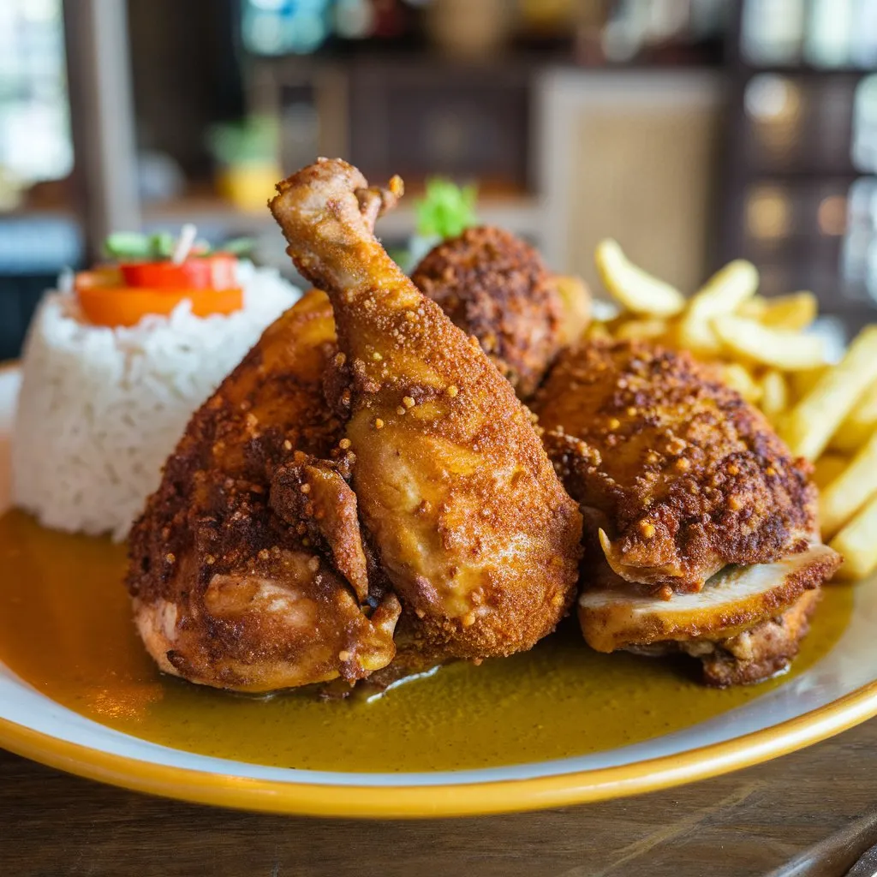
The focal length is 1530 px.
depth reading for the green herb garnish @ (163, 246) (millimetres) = 496
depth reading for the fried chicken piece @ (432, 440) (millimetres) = 339
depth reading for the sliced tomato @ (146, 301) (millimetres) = 473
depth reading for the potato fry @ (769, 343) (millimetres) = 450
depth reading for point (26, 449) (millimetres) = 475
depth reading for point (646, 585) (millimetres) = 349
